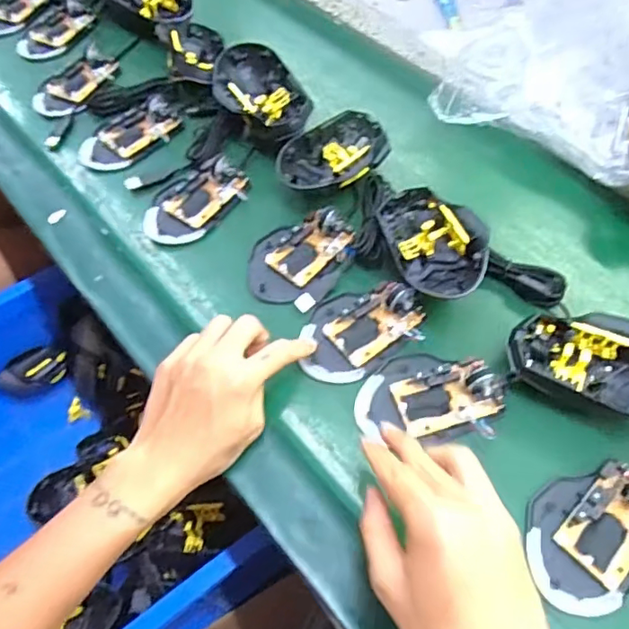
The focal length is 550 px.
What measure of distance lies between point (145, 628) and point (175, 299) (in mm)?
300

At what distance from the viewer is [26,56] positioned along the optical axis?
0.656m

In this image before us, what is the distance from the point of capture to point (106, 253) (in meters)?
0.505

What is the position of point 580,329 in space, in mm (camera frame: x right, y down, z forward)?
(200, 11, 411)

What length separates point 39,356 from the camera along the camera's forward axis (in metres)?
0.743

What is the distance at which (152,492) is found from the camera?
1.163 ft

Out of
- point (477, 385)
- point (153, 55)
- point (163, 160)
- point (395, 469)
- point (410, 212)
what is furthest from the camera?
point (153, 55)

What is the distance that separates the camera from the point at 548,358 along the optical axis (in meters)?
0.427

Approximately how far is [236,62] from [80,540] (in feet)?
1.525

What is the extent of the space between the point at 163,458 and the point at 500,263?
311 mm

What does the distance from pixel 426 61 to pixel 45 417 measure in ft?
2.236

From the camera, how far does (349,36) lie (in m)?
0.670

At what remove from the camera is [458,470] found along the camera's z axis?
322 millimetres

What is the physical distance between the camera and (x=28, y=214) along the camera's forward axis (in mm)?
514

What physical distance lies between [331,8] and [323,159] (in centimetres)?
29.3

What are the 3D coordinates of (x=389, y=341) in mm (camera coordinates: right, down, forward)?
(60, 21, 438)

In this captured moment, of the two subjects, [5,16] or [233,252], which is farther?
[5,16]

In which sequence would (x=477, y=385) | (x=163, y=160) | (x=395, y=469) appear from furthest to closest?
(x=163, y=160), (x=477, y=385), (x=395, y=469)

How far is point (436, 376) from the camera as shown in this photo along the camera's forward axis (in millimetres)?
416

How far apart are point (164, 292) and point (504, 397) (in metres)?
0.297

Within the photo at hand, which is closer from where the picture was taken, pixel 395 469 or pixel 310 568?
pixel 395 469

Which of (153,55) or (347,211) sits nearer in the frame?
(347,211)

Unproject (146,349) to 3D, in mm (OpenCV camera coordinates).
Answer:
(-133, 27, 432)
